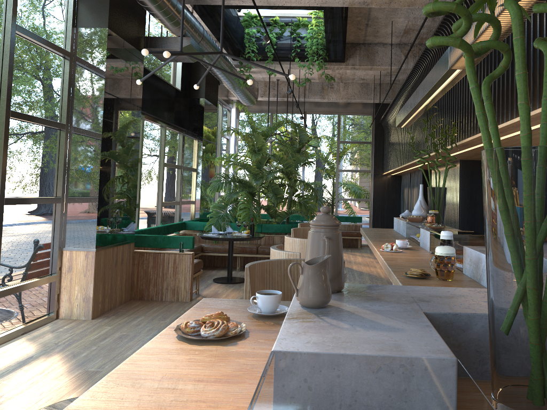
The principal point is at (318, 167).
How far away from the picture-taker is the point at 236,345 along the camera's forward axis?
129 centimetres

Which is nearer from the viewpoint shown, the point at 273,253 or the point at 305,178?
the point at 273,253

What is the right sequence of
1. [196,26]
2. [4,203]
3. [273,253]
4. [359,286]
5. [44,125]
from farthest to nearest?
1. [196,26]
2. [44,125]
3. [4,203]
4. [273,253]
5. [359,286]

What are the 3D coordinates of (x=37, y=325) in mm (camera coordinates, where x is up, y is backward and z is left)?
(-1627, -4873, 2891)

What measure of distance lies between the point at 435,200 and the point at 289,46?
16.9 feet

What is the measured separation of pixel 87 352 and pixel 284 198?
5.46m

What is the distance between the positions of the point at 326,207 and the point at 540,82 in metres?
2.40

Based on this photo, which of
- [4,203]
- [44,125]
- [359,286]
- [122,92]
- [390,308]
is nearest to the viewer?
[390,308]

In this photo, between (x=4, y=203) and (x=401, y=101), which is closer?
(x=4, y=203)

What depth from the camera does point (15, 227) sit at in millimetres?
4584

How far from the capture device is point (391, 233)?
17.3 ft

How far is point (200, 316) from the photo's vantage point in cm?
157

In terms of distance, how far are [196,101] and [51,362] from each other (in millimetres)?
6192

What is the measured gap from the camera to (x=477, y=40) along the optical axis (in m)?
2.55

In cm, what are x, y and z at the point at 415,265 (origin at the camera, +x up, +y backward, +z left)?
(-60, -289, -59)

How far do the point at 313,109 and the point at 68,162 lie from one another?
28.7 feet

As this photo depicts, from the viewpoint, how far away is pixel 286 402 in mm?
610

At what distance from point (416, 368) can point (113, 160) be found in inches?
218

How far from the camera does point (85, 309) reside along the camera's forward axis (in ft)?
17.1

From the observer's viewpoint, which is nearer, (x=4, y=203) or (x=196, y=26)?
(x=4, y=203)

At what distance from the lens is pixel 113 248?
5687 mm

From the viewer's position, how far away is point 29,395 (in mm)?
3303

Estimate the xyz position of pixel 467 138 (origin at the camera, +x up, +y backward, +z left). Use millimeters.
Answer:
(291, -4823, -1509)
